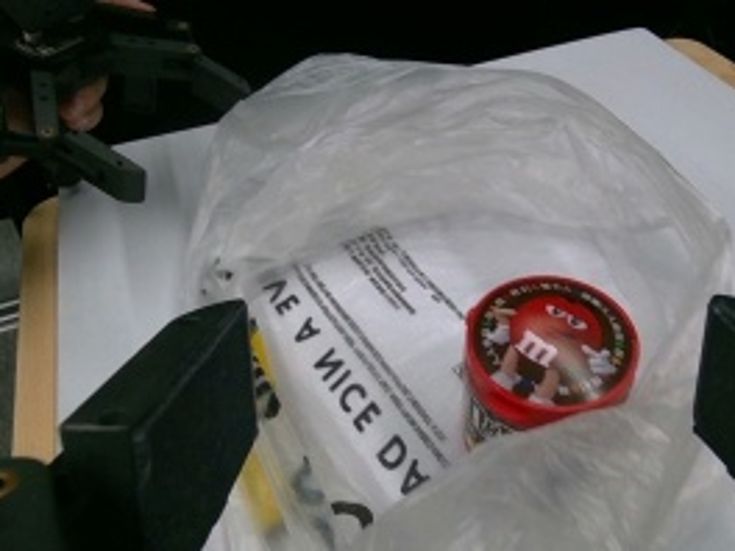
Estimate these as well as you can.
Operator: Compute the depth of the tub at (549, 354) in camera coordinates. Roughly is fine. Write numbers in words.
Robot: Twenty-one centimetres.
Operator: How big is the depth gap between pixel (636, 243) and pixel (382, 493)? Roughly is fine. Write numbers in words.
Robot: Eight centimetres.
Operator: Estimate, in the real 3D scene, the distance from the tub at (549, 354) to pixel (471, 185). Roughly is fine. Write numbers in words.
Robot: Sixteen centimetres.
